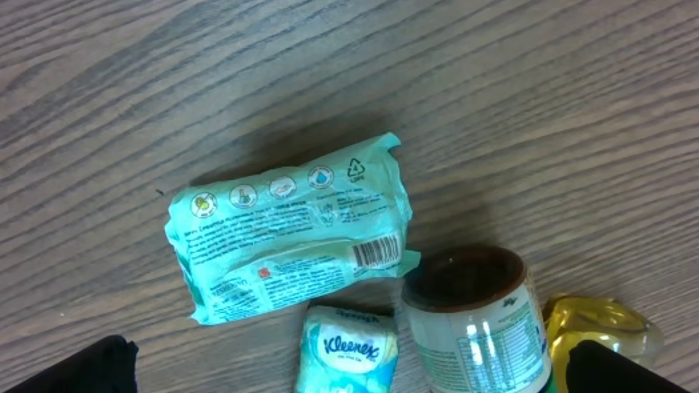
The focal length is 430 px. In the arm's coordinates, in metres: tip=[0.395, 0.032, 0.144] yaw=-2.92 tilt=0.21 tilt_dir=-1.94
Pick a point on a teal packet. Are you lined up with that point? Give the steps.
Teal packet: at (288, 232)
Spot straight below the gripper: (334, 209)
Offset right in the picture ≈ -0.023 m
Offset up in the picture ≈ -0.011 m
Picture right, in the arm's axes = (cos(yaw), sin(yaw)) = (cos(-2.92), sin(-2.92)) = (-0.976, -0.220)
Picture up, in the arm's axes = (-sin(yaw), cos(yaw)) = (0.220, -0.976)
Move = offset right × picture right + offset up × picture up = -0.023 × (-0.976, -0.220) + (-0.011) × (0.220, -0.976) = (0.020, 0.016) m
New position = tip + move = (0.395, 0.032) + (0.020, 0.016) = (0.415, 0.048) m
Length of the move = √(0.020² + 0.016²) = 0.026 m
Lined up (within 0.02 m)? 0.026 ≥ 0.02, so no
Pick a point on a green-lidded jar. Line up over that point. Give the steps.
Green-lidded jar: at (470, 300)
Spot straight below the gripper: (334, 209)
Offset right in the picture ≈ 0.060 m
Offset up in the picture ≈ -0.035 m
Picture right, in the arm's axes = (cos(yaw), sin(yaw)) = (cos(-2.92), sin(-2.92)) = (-0.976, -0.220)
Picture up, in the arm's axes = (-sin(yaw), cos(yaw)) = (0.220, -0.976)
Move = offset right × picture right + offset up × picture up = 0.060 × (-0.976, -0.220) + (-0.035) × (0.220, -0.976) = (-0.066, 0.021) m
New position = tip + move = (0.395, 0.032) + (-0.066, 0.021) = (0.329, 0.053) m
Length of the move = √((-0.066)² + 0.021²) = 0.069 m
Lined up before the move (within 0.02 m)? 0.069 ≥ 0.02, so no
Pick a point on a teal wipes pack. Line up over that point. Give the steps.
Teal wipes pack: at (349, 349)
Spot straight below the gripper: (334, 209)
Offset right in the picture ≈ 0.006 m
Offset up in the picture ≈ -0.076 m
Picture right, in the arm's axes = (cos(yaw), sin(yaw)) = (cos(-2.92), sin(-2.92)) = (-0.976, -0.220)
Picture up, in the arm's axes = (-sin(yaw), cos(yaw)) = (0.220, -0.976)
Move = offset right × picture right + offset up × picture up = 0.006 × (-0.976, -0.220) + (-0.076) × (0.220, -0.976) = (-0.023, 0.073) m
New position = tip + move = (0.395, 0.032) + (-0.023, 0.073) = (0.372, 0.105) m
Length of the move = √((-0.023)² + 0.073²) = 0.077 m
Lined up before the move (within 0.02 m)? 0.077 ≥ 0.02, so no
